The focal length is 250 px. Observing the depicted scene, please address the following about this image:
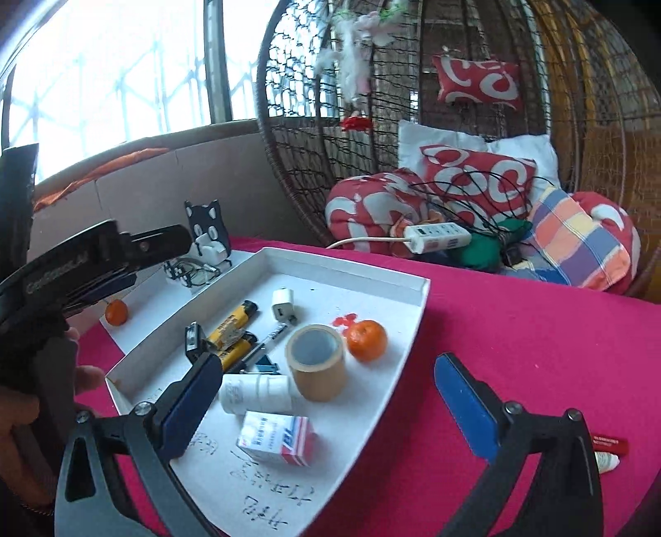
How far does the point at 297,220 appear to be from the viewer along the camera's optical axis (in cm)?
87.7

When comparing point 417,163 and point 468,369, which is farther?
point 417,163

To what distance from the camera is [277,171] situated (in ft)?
1.490

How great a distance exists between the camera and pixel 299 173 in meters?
0.515

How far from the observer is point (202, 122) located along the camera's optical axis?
0.636 metres

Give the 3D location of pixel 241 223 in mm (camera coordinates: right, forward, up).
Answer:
(-235, 648, 147)

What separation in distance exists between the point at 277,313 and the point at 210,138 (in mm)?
508

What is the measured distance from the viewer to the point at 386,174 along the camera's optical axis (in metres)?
0.596

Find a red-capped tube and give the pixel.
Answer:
(607,444)

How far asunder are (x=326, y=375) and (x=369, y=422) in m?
0.057

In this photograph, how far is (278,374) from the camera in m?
0.217

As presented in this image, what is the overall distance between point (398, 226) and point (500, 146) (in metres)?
0.632

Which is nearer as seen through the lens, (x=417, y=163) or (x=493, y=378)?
(x=493, y=378)

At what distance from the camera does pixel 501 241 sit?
436mm

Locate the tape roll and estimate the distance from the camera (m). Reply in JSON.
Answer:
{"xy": [318, 364], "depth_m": 0.190}

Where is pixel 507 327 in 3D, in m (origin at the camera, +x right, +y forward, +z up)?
(0.213, 0.243, -0.058)

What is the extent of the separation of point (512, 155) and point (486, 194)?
221 millimetres

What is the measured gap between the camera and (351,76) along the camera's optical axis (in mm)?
436

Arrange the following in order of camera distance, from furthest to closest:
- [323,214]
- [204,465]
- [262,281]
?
[323,214], [262,281], [204,465]
